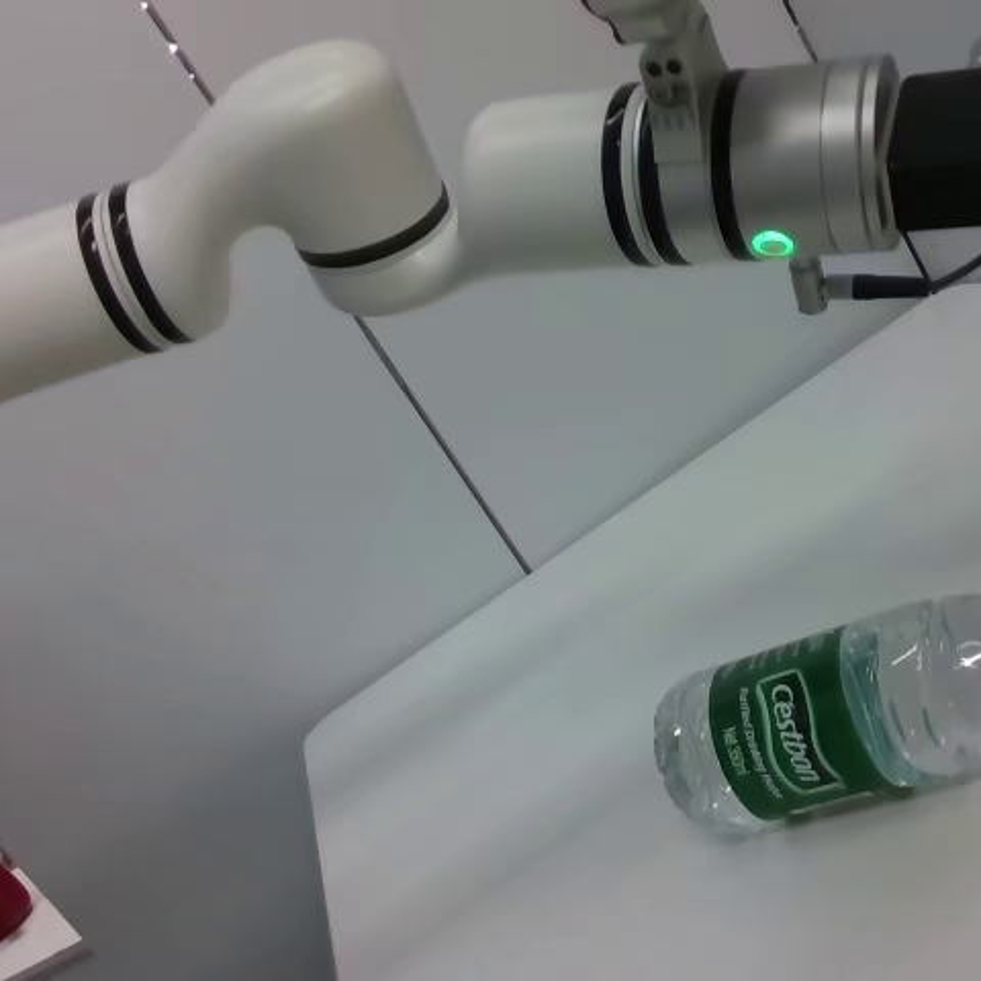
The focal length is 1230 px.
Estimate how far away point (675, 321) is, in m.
0.945
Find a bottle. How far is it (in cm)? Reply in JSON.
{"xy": [922, 695], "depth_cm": 40.6}
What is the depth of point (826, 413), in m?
0.868
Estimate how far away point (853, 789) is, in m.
0.421
